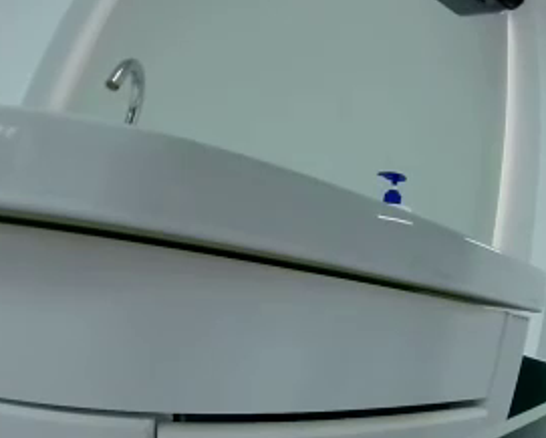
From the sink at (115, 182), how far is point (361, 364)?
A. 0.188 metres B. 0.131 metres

A.

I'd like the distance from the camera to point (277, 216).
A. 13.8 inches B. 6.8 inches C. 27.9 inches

B.

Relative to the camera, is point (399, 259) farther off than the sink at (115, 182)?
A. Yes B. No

A.

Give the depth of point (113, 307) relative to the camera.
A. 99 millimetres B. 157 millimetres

B.

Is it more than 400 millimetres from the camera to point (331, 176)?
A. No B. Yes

B.

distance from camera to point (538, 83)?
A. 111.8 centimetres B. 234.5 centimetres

A.

